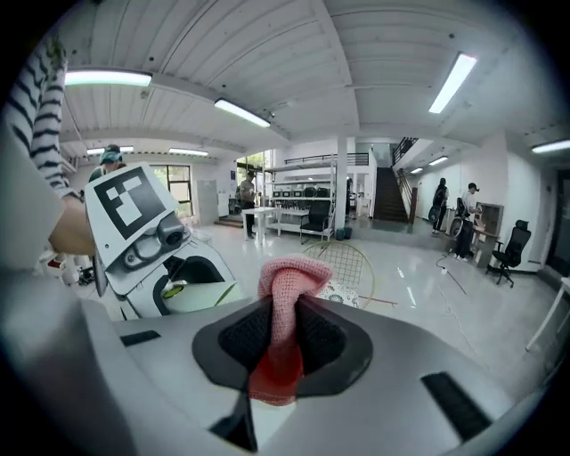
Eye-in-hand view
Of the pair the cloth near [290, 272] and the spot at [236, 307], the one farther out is the cloth near [290, 272].
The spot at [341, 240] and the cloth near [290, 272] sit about 335 cm from each other.
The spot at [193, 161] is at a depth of 424 cm.
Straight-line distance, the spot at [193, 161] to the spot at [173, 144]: 149 cm.
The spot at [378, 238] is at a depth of 302 cm.
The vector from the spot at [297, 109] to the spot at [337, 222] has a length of 274 cm.
